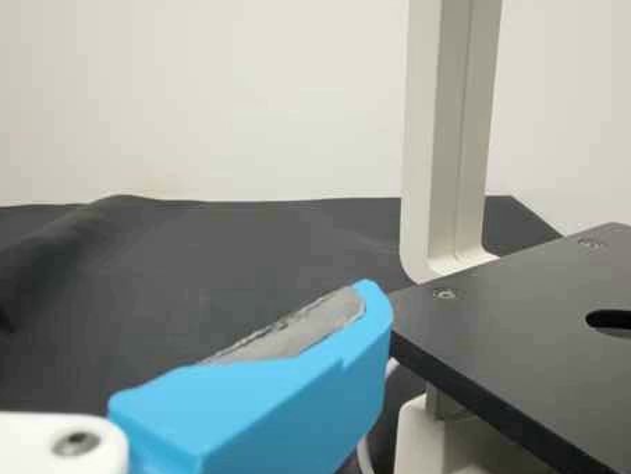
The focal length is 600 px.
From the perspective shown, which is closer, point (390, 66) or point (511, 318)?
point (511, 318)

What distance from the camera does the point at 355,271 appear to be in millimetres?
765

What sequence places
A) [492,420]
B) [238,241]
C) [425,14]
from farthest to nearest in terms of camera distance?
1. [238,241]
2. [425,14]
3. [492,420]

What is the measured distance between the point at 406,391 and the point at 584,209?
78.8 centimetres

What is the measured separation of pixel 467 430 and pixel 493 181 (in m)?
0.779

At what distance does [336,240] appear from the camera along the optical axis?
87.4cm

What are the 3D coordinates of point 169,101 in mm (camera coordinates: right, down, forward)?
(-242, -225, 991)

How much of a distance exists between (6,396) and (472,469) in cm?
41.1

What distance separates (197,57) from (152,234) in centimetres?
29.8

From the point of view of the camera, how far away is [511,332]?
0.244 metres

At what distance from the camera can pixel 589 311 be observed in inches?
10.26

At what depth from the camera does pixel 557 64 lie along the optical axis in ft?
3.097

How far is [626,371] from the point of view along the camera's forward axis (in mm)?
218

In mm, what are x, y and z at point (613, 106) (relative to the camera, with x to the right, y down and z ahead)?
(465, -204, 963)

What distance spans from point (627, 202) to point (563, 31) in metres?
0.304

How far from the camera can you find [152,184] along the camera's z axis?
1043 millimetres

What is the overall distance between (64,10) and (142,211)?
336mm

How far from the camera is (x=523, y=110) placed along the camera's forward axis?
974 mm

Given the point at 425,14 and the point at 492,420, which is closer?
the point at 492,420

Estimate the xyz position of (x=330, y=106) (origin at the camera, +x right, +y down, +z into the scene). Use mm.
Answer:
(25, -213, 985)

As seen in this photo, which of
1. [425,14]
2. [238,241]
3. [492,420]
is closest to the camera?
[492,420]

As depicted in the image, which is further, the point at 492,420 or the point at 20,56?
the point at 20,56

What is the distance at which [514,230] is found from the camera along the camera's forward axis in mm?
914
